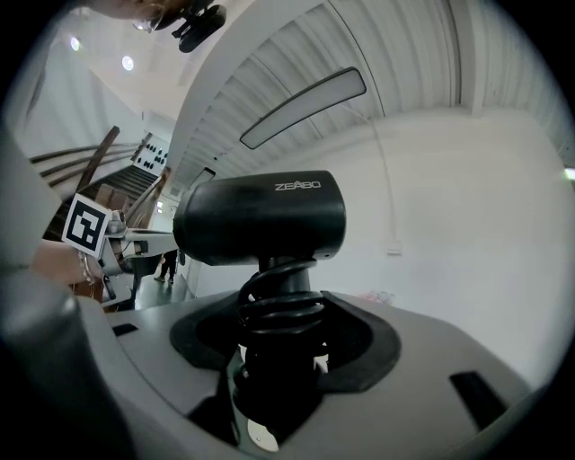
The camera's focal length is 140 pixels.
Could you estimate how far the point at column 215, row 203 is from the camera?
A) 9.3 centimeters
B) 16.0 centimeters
A
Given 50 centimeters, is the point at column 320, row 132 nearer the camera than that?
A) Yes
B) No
B
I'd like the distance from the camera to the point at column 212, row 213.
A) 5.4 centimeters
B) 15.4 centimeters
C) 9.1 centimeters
C
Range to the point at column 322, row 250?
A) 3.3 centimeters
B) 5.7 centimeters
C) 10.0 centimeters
C
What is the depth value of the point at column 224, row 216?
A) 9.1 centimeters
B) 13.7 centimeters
A
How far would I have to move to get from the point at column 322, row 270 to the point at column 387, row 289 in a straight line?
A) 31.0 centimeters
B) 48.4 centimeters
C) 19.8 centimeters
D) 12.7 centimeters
B
